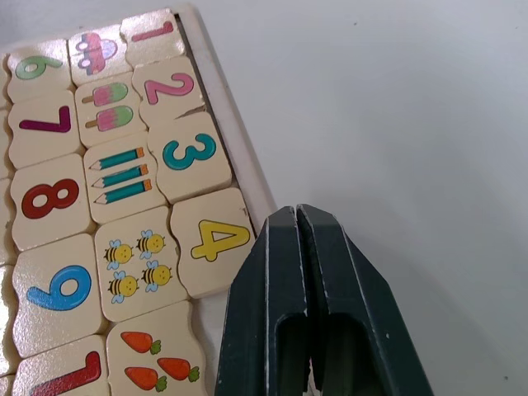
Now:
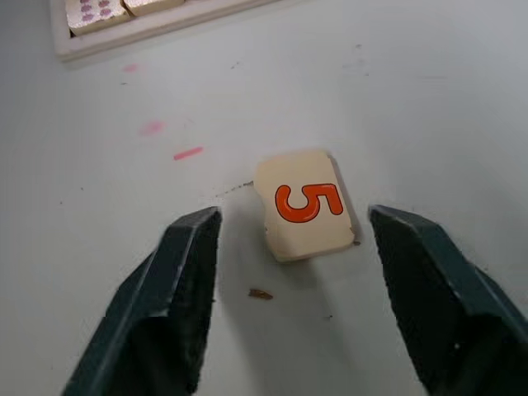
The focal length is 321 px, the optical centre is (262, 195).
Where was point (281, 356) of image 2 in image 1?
out of view
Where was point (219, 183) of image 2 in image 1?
out of view
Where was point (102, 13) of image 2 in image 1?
out of view
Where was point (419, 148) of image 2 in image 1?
out of view
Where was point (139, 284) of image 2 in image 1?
on the gripper
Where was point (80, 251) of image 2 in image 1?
out of view
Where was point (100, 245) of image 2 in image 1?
out of view
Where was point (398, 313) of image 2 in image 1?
on the gripper
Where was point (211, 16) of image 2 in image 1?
out of view
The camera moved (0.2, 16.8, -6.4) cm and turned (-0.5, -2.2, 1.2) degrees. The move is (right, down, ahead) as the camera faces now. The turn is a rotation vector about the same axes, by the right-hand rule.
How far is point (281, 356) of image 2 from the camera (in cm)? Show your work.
Match in image 1: out of view, so can't triangulate
Estimated depth ≈ 9.0 cm
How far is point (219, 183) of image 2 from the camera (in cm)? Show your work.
Match in image 1: out of view, so can't triangulate
Estimated depth ≈ 11.5 cm
